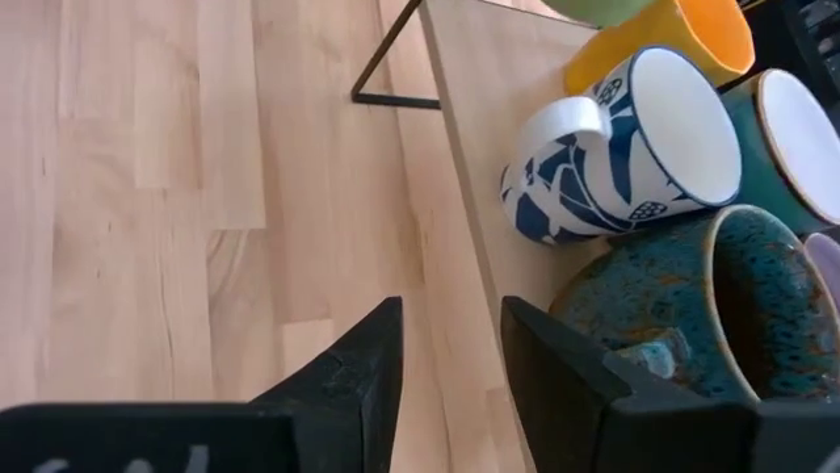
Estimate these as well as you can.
Comparing closeness to the camera, which of these claims is accurate: the white handle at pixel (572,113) is nearer or the orange mug is nearer?
the white handle is nearer
After rotating the image 180 degrees, would the white handle be shown lower than the orange mug?
no
If I crop a thin strip at a time from the right side, which of the white handle or the orange mug stays in the picture longer?
the white handle
If someone behind the camera can't find the orange mug, should I say check to the right or left of the white handle?
right
With view-space z negative in front of the camera, would the orange mug or the white handle have a z of smaller magnitude? Answer the orange mug or the white handle.
the white handle
